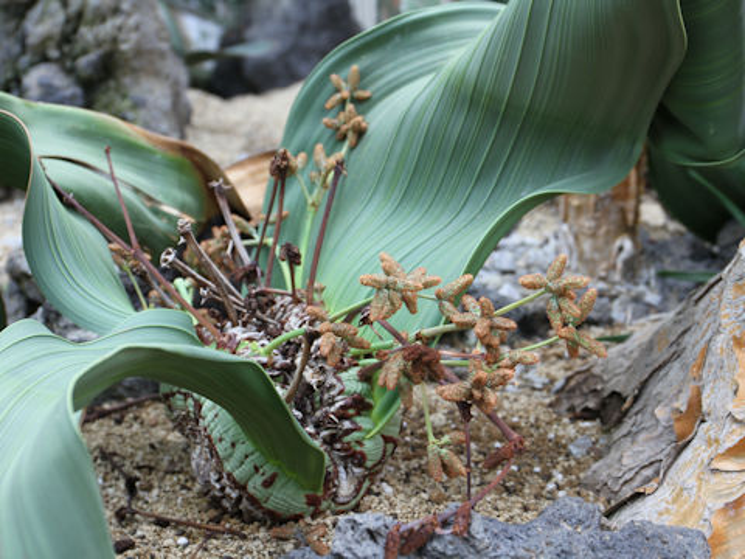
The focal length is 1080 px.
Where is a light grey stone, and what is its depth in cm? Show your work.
Location: (51, 86)
Edges: (24, 76), (84, 97)
Span in pixels = sqrt((84 - 24)**2 + (97 - 76)**2) = 64 px
Actual span ~ 11.0 cm
Distance = focal length * actual span / span in pixels = 1080 * 11.0 / 64 = 185.6 cm
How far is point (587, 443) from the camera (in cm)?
123.9
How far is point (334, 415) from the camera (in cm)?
108.3
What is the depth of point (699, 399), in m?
1.115
